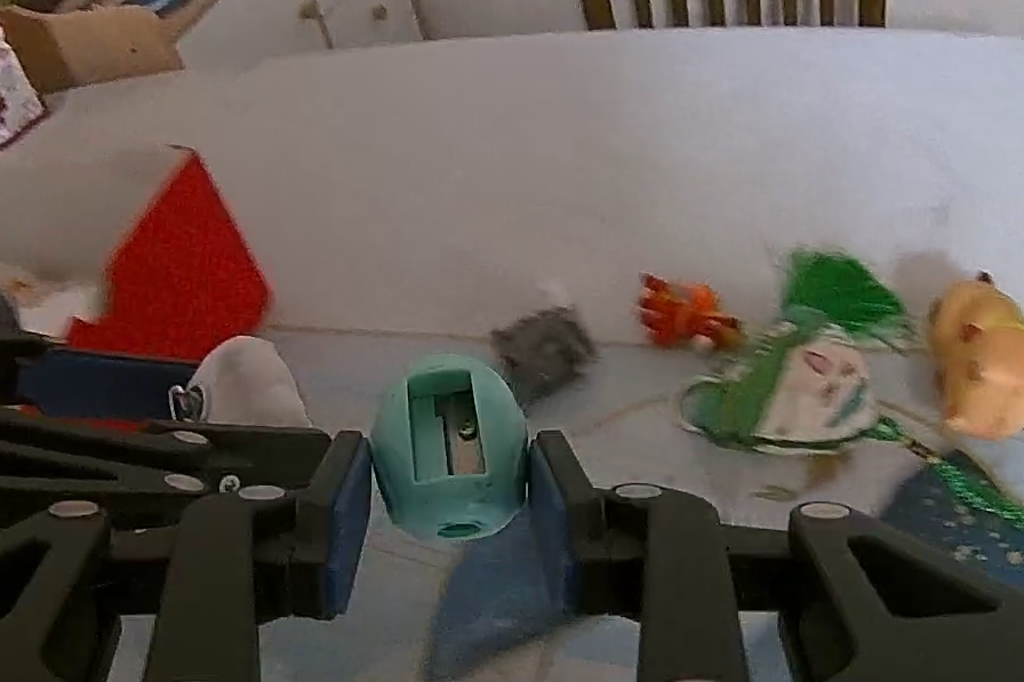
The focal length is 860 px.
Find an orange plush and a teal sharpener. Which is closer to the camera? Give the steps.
Orange plush: at (992, 366), depth ≈ 27.2 cm
Teal sharpener: at (453, 427), depth ≈ 14.4 cm
Depths: 14.4 < 27.2
Closer to the camera: teal sharpener
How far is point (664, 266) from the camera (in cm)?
42.5
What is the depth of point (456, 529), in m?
0.136
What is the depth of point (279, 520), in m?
0.096
